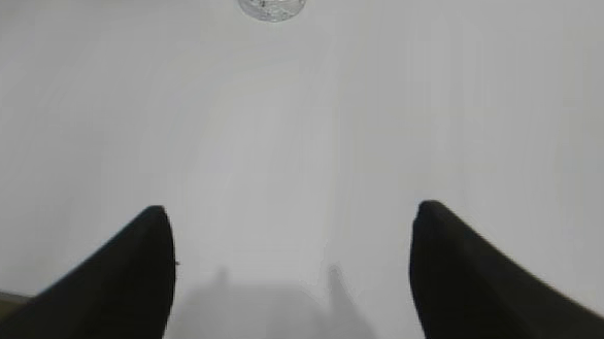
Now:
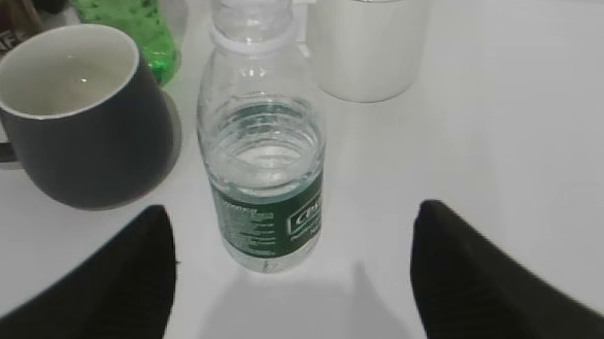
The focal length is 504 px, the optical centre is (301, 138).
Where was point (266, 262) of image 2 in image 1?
[268, 5]
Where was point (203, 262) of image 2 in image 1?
[225, 14]
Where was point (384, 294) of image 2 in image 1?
[348, 32]
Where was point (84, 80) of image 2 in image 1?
out of view
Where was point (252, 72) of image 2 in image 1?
out of view
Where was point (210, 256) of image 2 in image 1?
[230, 11]
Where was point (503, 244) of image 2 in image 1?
[429, 10]
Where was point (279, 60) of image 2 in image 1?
out of view
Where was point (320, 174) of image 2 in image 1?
out of view
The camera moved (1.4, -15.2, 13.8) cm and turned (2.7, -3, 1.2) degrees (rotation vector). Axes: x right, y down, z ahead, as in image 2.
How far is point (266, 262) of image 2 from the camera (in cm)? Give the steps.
In image 1: (268, 5)
Lens distortion: small
With the camera's turn undone = (268, 5) rotated by (-2.7, 3, -1.2) degrees = (292, 31)
Shift in y = 31 - 262 = -231 px
Pixels from centre = 31 - 138 = -107 px
Depth = (focal length * move down - pixels from centre * move ahead) / shift = (504 * (-15.2) - (-107) * 13.8) / (-231) = (-7660.8 - (-1476.6)) / (-231) = -6184.2 / (-231) = 26.8 cm
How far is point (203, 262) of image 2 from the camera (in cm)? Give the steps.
In image 1: (225, 14)
Lens distortion: small
With the camera's turn undone = (225, 14) rotated by (-2.7, 3, -1.2) degrees = (250, 41)
Shift in y = 41 - 262 = -221 px
Pixels from centre = 41 - 138 = -97 px
Depth = (focal length * move down - pixels from centre * move ahead) / shift = (504 * (-15.2) - (-97) * 13.8) / (-221) = (-7660.8 - (-1338.6)) / (-221) = -6322.2 / (-221) = 28.6 cm
